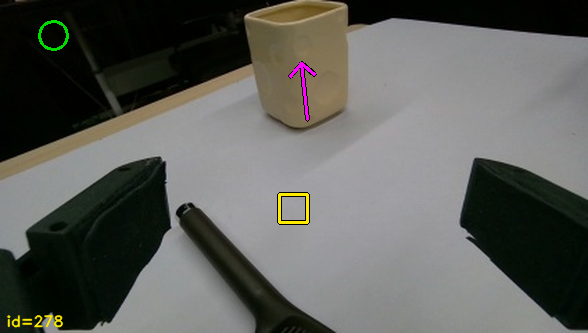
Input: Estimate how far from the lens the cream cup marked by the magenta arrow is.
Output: Around 27.3 centimetres.
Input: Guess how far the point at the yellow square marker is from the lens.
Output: It's 23.8 centimetres away.
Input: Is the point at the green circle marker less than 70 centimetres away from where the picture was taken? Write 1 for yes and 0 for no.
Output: 0
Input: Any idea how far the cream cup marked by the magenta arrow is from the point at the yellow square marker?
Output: I get 13.2 centimetres.
